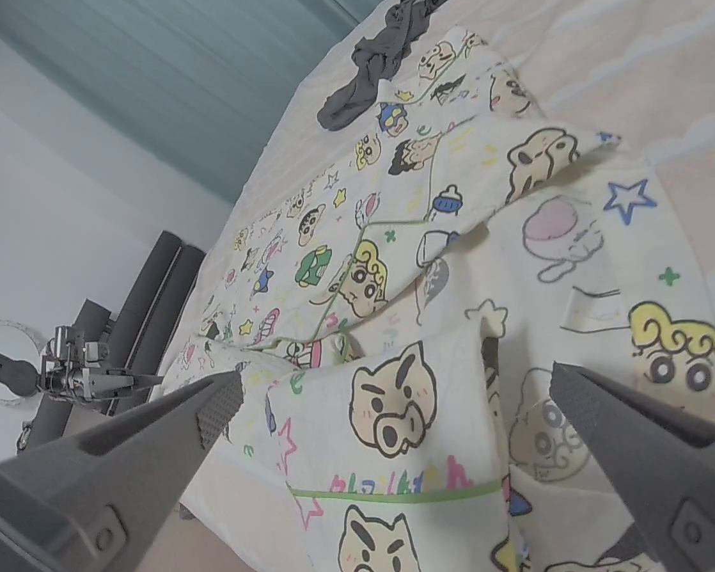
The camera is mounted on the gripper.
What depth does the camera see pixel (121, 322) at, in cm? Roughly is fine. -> The camera is 173 centimetres from pixel (121, 322).
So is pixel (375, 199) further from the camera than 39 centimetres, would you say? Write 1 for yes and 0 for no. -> 0
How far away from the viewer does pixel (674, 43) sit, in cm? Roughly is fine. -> It's 10 centimetres away.
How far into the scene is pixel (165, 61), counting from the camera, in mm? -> About 1465 millimetres.
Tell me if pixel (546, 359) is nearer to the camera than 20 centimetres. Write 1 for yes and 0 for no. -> 1
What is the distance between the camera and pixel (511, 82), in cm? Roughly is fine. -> Its depth is about 18 centimetres.
